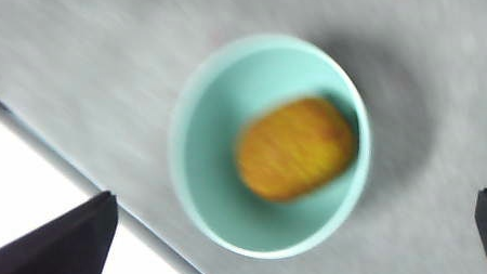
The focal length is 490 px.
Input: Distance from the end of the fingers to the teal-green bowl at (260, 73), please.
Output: 0.184 meters
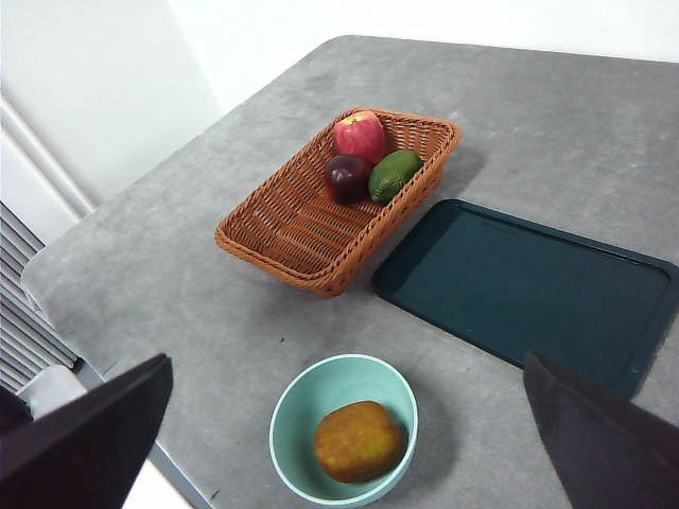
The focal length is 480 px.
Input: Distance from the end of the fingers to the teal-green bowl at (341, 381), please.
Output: 0.316 meters
